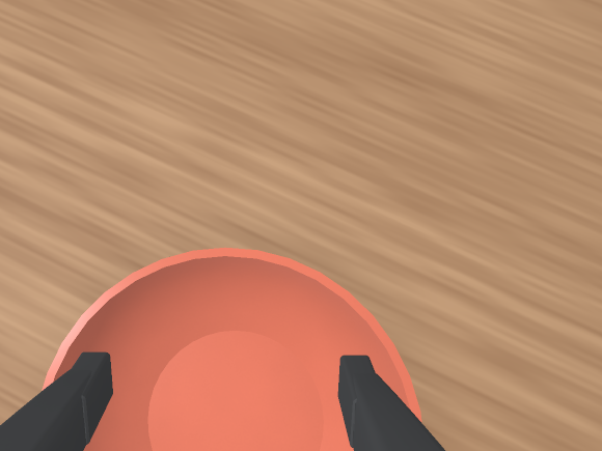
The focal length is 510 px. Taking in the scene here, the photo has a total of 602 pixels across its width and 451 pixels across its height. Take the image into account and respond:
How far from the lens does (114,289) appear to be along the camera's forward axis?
172 mm

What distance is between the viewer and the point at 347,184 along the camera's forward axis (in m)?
0.215

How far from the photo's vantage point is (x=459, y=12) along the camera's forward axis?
0.743ft

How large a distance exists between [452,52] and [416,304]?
108 mm

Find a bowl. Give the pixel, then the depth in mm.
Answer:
(226, 371), 200 mm

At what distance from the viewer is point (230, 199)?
0.214m

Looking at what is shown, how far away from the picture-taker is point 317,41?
224 millimetres

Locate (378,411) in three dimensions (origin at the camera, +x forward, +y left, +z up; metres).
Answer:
(0.123, -0.018, -0.045)

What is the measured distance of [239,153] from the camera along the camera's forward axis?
0.216m

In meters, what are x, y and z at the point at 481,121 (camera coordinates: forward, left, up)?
(0.220, -0.075, 0.043)

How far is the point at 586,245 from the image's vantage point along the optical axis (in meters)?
0.214

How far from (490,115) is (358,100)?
0.180 feet

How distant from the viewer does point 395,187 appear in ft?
0.707

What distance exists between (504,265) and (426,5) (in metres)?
0.116
